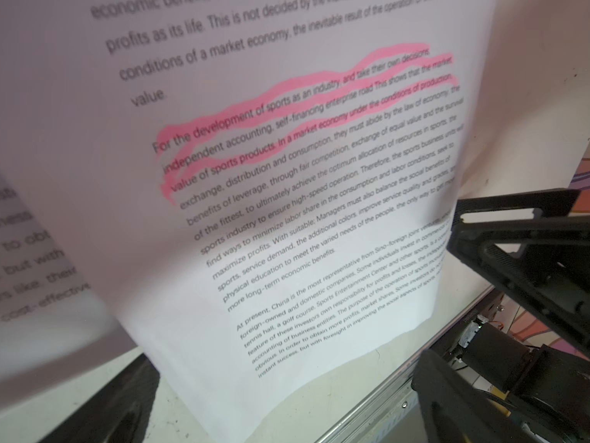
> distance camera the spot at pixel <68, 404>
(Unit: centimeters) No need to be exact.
9 centimeters
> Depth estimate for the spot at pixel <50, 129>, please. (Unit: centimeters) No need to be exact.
6 centimeters
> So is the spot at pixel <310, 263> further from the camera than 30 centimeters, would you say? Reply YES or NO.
NO
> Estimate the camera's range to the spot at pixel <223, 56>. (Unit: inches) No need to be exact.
3 inches
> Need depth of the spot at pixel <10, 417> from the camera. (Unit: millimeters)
82 millimeters
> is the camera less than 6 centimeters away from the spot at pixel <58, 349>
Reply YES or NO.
NO
